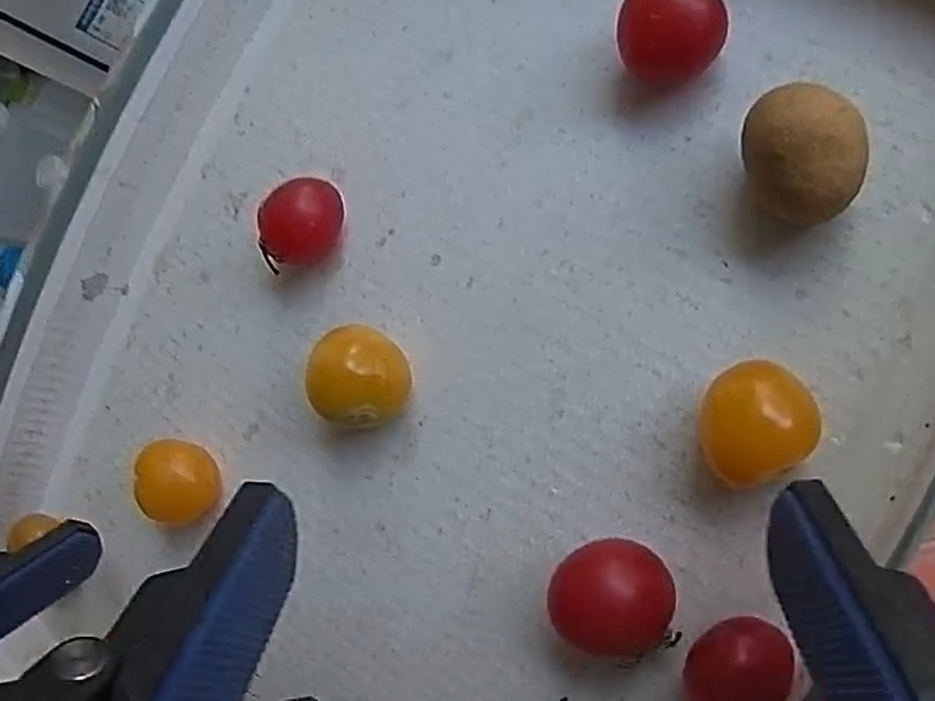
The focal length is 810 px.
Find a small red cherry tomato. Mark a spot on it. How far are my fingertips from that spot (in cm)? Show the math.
Where the fingertips would meet: at (535, 511), depth ≈ 12.9 cm
Small red cherry tomato: at (669, 29), depth ≈ 15.1 cm
Forward = object depth - fingertip depth = 15.1 - 12.9 = 2.2 cm
Right of the fingertips ≈ 2.6 cm
Down from the fingertips ≈ -8.7 cm
Distance = √(forward² + right² + down²) = √(2.2² + 2.6² + (-8.7)²) = 9.3 cm
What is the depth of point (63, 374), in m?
0.212
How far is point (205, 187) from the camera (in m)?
0.213
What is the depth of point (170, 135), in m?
0.211
